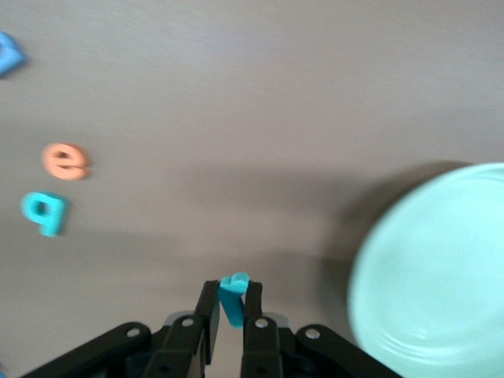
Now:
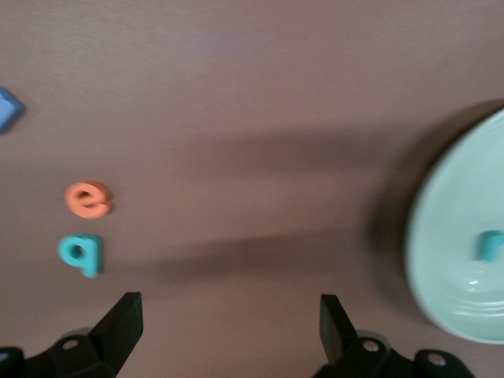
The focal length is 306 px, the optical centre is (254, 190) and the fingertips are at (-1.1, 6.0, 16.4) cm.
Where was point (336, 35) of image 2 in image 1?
[332, 69]
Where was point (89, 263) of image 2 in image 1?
[50, 222]
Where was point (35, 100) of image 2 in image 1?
[41, 56]
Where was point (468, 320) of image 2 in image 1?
[391, 357]
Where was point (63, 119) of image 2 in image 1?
[63, 81]
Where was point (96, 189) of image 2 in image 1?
[77, 153]
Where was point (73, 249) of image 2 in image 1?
[38, 205]
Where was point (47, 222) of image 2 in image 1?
[19, 173]
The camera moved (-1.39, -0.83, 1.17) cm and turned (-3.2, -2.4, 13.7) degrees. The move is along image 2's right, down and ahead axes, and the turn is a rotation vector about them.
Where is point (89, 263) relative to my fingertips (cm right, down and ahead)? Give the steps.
In image 1: (50, 222)
Lens distortion: small
With the camera's turn undone = (50, 222) rotated by (3.2, 2.4, -13.7) degrees = (80, 249)
Parallax in y = 249 - 263 = -14 px
Pixels from centre = 249 - 190 = 59 px
Depth = (focal length * move down - pixels from centre * move ahead) / parallax = (306 * (-0.83) - 59 * 1.17) / (-14) = (-253.98 - 69.03) / (-14) = -323.01 / (-14) = 23.1 cm
Right of the camera ≈ -12.6 cm
Down from the camera ≈ 5.6 cm
Offset = (right, down, depth) - fingertips = (-12.6, 5.6, 23.1) - (-1.1, 6.0, 16.4) = (-11.5, -0.4, 6.7) cm
Between the fingers? no
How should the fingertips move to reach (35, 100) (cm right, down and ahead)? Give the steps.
In image 1: (41, 56)
Lens distortion: small
With the camera's turn undone = (41, 56) rotated by (3.2, 2.4, -13.7) degrees = (28, 93)
Parallax in x = 28 - 35 = -7 px, too small to triangulate
Depth by eye ≈ 19.6 cm
Right of the camera ≈ -14.2 cm
Down from the camera ≈ -5.8 cm
Offset = (right, down, depth) - fingertips = (-14.2, -5.8, 19.6) - (-1.1, 6.0, 16.4) = (-13.1, -11.8, 3.2) cm
Between the fingers? no
